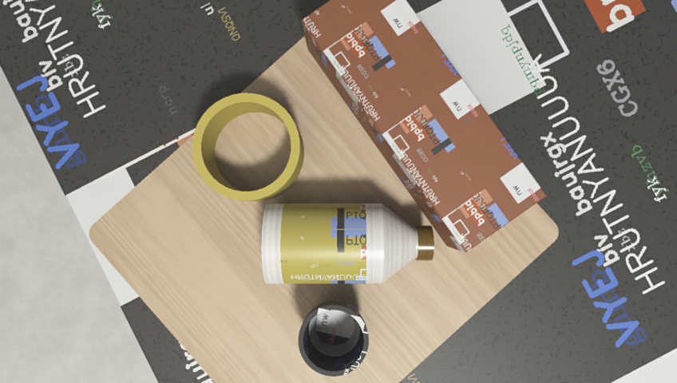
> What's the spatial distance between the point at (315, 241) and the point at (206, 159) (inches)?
4.9
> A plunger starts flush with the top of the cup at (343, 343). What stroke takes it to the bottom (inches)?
2.3
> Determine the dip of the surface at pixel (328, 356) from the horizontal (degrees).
82
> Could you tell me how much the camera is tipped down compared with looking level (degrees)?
88
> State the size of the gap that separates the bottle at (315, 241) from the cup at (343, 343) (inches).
0.6
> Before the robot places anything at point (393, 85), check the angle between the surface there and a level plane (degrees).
0
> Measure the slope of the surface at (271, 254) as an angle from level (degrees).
12
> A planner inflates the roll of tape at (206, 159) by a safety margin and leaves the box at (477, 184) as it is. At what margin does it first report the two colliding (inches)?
2.0
